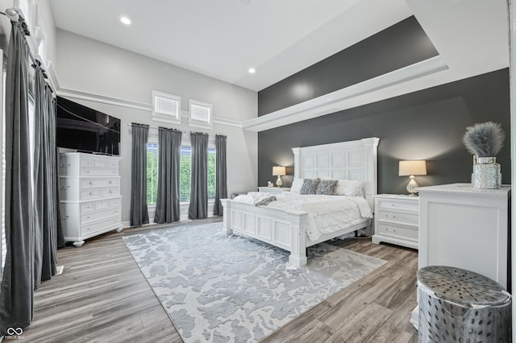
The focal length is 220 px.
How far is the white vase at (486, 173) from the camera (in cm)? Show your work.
Edge pixels: (486, 157), (486, 188)
Real size ≈ 23.3 cm
Size in pixels = 188 − 157 = 31 px
Distance = focal length × real size / size in pixels = 220 × 23.3 / 31 = 165.4 cm
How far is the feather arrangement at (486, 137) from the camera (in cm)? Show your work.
Edge pixels: (462, 139), (505, 139)
Real size ≈ 31.9 cm
Size in pixels = 505 − 462 = 43 px
Distance = focal length × real size / size in pixels = 220 × 31.9 / 43 = 163.2 cm
